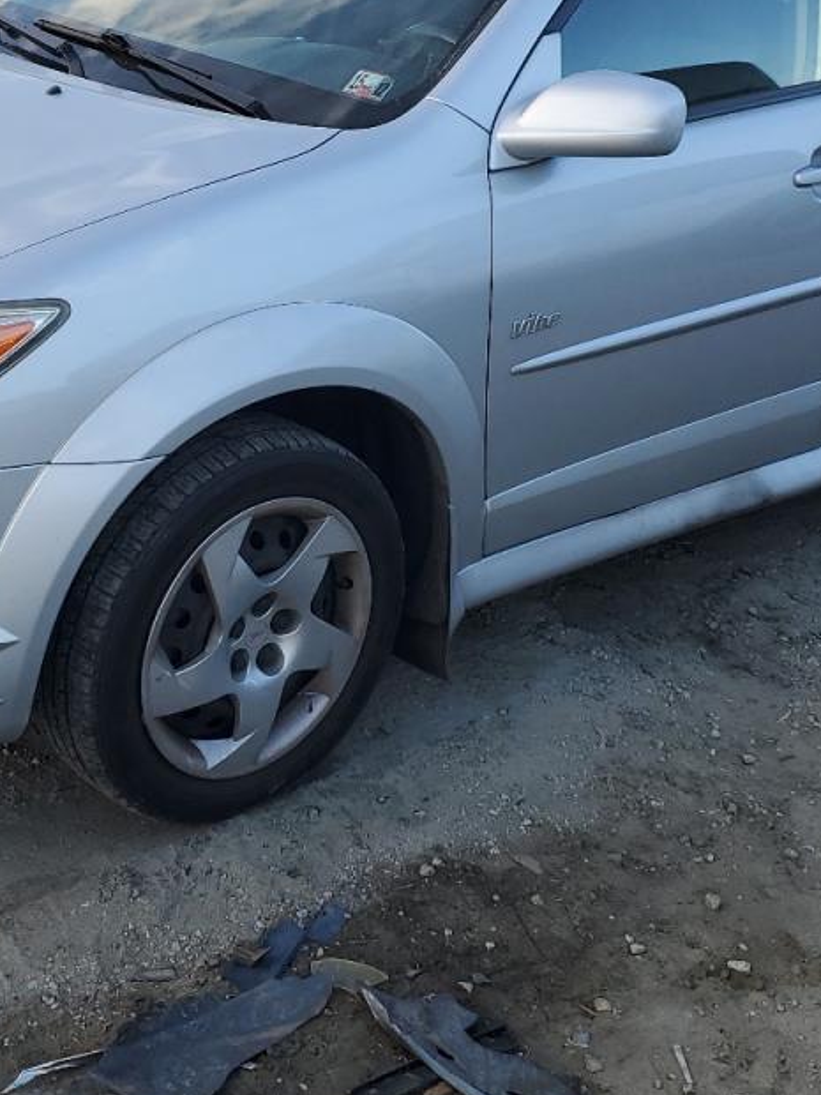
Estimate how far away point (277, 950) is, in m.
2.865
